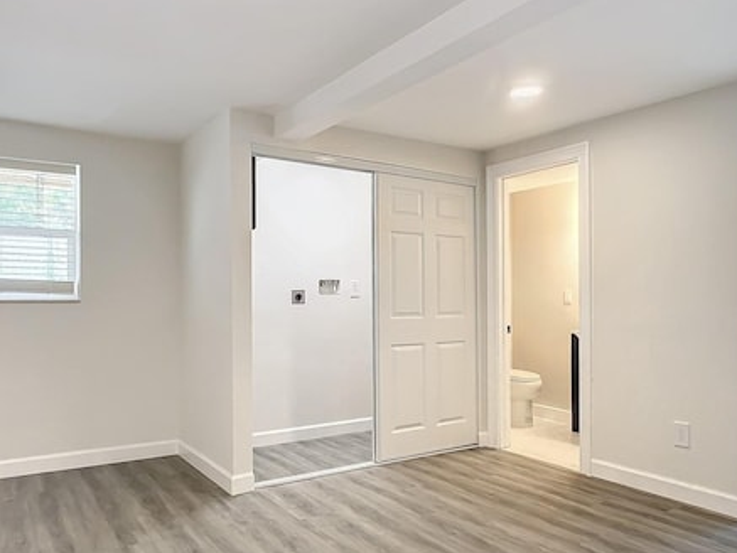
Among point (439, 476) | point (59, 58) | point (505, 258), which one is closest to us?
point (59, 58)

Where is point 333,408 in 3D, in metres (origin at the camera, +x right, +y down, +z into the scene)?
(-0.31, 1.19, 5.32)

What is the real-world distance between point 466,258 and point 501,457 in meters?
1.55

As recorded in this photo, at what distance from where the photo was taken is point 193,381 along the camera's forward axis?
14.3 feet

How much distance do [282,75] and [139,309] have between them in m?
2.25

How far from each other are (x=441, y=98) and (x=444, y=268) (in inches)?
59.3

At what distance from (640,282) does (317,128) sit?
2.19 metres

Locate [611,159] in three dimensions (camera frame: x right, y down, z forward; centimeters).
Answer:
(157, -76, 386)

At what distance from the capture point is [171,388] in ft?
15.2

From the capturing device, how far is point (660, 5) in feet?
7.83

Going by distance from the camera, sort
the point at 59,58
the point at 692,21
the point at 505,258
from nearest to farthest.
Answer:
1. the point at 692,21
2. the point at 59,58
3. the point at 505,258

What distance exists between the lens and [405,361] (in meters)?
4.41

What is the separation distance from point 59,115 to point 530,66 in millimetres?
2981

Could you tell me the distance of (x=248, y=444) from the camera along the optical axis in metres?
3.71

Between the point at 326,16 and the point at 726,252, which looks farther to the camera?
the point at 726,252

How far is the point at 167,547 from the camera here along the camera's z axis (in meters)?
2.85

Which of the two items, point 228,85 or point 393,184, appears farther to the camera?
point 393,184

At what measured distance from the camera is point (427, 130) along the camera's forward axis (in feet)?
13.8

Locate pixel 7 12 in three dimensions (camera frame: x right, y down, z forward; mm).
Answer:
(-1484, -1084, 2512)

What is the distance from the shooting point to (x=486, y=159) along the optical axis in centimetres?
483

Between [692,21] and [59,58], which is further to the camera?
[59,58]

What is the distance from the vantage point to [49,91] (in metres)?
3.49

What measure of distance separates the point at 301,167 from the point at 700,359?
3.42 metres
